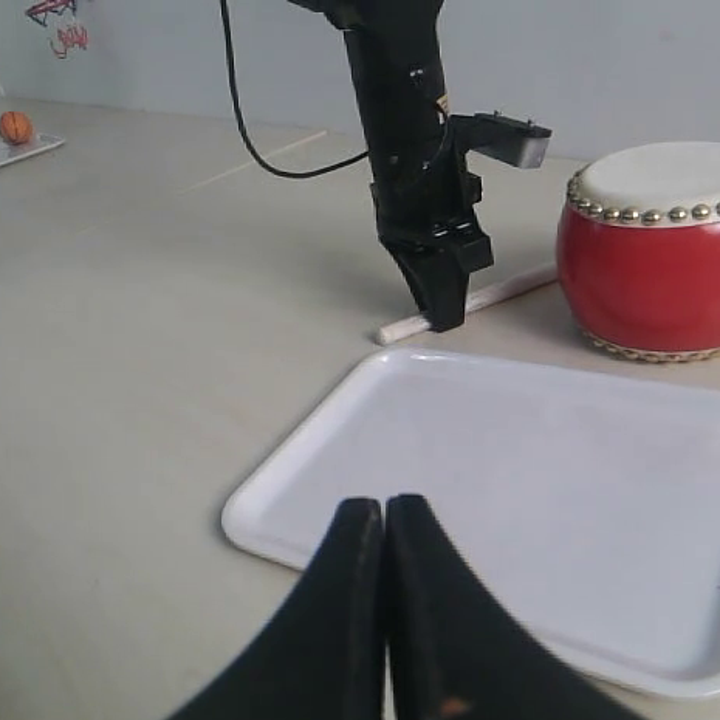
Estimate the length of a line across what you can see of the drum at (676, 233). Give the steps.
Physical span ≈ 14.2 cm
Opposite edges: (676, 143), (676, 360)
Span in pixels = 360 - 143 = 217 px
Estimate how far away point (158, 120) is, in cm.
134.9
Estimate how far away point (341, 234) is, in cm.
75.7
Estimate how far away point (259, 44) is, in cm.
110.9
